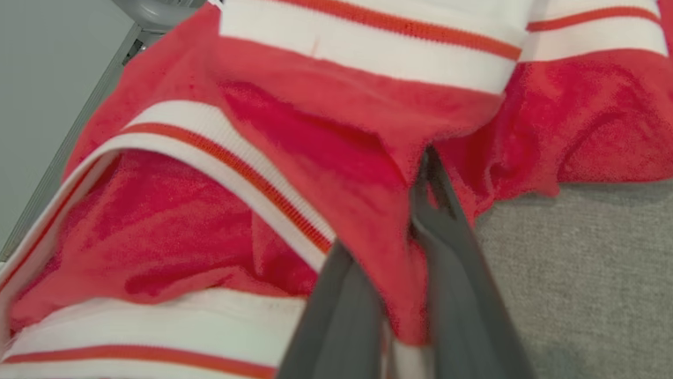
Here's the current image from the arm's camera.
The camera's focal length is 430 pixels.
**Question:** What's the depth of point (11, 36) in this frame? Round it.
**Answer:** Its depth is about 55 cm.

**Question:** Depth of point (50, 310) from the viewer? Round it.
**Answer:** About 13 cm.

**Question:** Range to point (624, 135)? Round it.
**Answer:** Its depth is about 11 cm.

**Question:** How far off is point (633, 160) from whoever took this picture? Round it.
**Answer:** Around 11 cm.

**Question:** What's the camera depth reading for point (30, 321)? Round it.
**Answer:** Estimated at 14 cm.

**Question:** What's the depth of point (163, 241) in this frame? Round it.
**Answer:** 12 cm or so.

**Question:** Where along the depth axis is point (586, 368), counting from the camera? Round it.
**Answer:** The camera is 12 cm from point (586, 368).

